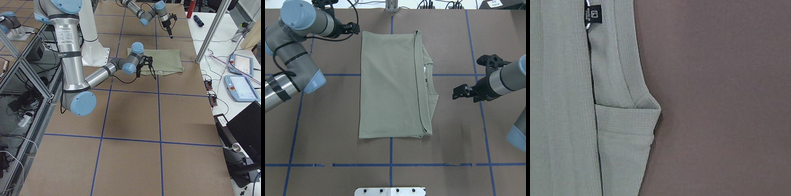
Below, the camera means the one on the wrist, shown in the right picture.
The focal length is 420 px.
(1) How far off is the collar @ <628, 47> from whoever took this picture?
Solution: 31.5 centimetres
(2) How far from the camera would you say the spot at pixel <742, 133> is?
Solution: 27.7 centimetres
(3) Is the spot at pixel <720, 101> or the spot at pixel <576, 23> the nearer one?
Solution: the spot at pixel <720, 101>
(4) From the camera's point of view, is the spot at pixel <752, 54> more than 18 centimetres away?
Solution: yes
(5) How far does the spot at pixel <687, 81> lie from the point of view of this shot?
Solution: 29.5 centimetres
(6) Q: distance between the spot at pixel <576, 23> and the collar @ <628, 47>?
Solution: 4.8 centimetres
(7) How far does the camera sit from the spot at pixel <535, 41>?
Solution: 34.9 centimetres
